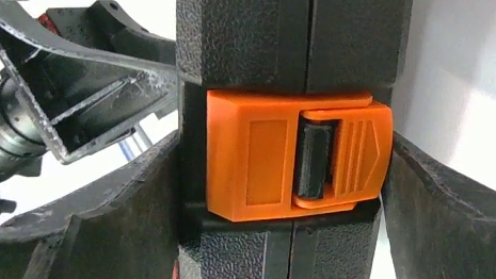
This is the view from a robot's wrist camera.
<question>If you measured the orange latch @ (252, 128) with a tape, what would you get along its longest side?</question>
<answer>0.052 metres</answer>
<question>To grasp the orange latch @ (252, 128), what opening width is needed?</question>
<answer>0.034 metres</answer>
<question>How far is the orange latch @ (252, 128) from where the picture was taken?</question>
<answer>0.108 metres</answer>
